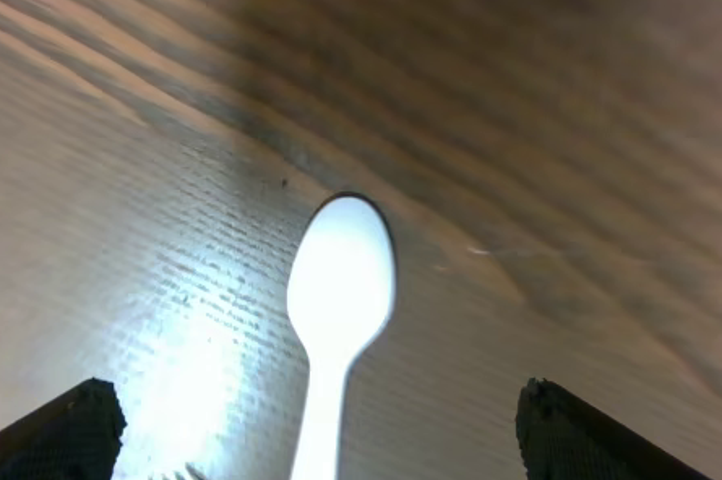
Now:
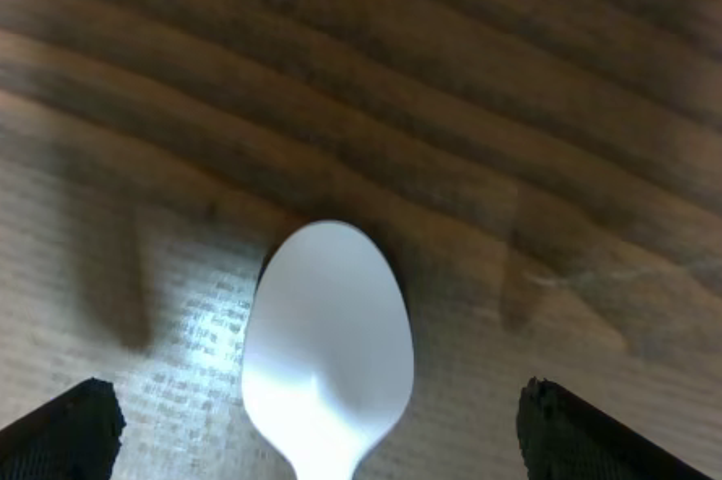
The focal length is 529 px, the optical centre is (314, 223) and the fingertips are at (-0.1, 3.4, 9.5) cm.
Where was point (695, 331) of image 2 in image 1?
[569, 297]
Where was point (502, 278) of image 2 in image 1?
[452, 247]
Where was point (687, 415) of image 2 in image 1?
[566, 357]
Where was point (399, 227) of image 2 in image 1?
[393, 206]
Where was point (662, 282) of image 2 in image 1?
[548, 261]
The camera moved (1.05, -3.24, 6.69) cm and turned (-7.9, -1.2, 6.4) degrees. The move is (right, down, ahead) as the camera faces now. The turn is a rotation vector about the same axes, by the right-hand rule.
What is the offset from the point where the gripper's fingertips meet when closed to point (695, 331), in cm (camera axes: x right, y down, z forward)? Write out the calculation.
Match in image 1: (569, 297)
Lens distortion: small
Corrected for the turn = (569, 297) rotated by (7.9, 1.2, -6.4) degrees = (584, 195)
Parallax in y = 195 - 331 = -136 px
Pixels from centre = 195 - 223 = -28 px
Depth = (focal length * move down - pixels from centre * move ahead) / parallax = (529 * (-3.24) - (-28) * 6.69) / (-136) = (-1713.96 - (-187.32)) / (-136) = -1526.64 / (-136) = 11.2 cm
Right of the camera = (x - centre x) * depth / focal length = (695 - 314) * 11.2 / 529 = 8.1 cm
Down from the camera = (y - centre y) * depth / focal length = (331 - 223) * 11.2 / 529 = 2.3 cm
Offset = (right, down, depth) - fingertips = (8.1, 2.3, 11.2) - (-0.1, 3.4, 9.5) = (8.2, -1.1, 1.7) cm
Would closing now pinch that exact spot? no
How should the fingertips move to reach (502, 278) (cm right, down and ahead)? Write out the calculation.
Match in image 1: (452, 247)
Lens distortion: small
Corrected for the turn = (452, 247) rotated by (7.9, 1.2, -6.4) degrees = (462, 158)
Parallax in y = 158 - 278 = -120 px
Pixels from centre = 158 - 223 = -65 px
Depth = (focal length * move down - pixels from centre * move ahead) / parallax = (529 * (-3.24) - (-65) * 6.69) / (-120) = (-1713.96 - (-434.85)) / (-120) = -1279.11 / (-120) = 10.7 cm
Right of the camera = (x - centre x) * depth / focal length = (502 - 314) * 10.7 / 529 = 3.8 cm
Down from the camera = (y - centre y) * depth / focal length = (278 - 223) * 10.7 / 529 = 1.1 cm
Offset = (right, down, depth) - fingertips = (3.8, 1.1, 10.7) - (-0.1, 3.4, 9.5) = (3.9, -2.3, 1.2) cm
Would closing now pinch that exact spot? no
